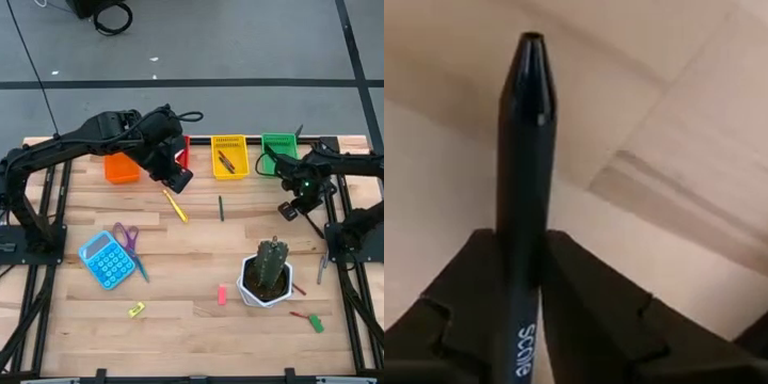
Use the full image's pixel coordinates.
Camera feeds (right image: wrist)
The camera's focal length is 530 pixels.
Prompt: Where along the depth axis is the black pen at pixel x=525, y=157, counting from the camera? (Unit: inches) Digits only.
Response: 3.5

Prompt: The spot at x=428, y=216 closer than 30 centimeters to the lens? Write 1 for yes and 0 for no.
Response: 1

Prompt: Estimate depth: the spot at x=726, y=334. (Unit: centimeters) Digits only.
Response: 15.5

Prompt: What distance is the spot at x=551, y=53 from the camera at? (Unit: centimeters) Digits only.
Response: 9.7

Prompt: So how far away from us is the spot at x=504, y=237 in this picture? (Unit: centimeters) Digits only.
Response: 9.8

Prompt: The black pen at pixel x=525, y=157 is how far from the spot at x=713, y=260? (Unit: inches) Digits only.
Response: 2.6

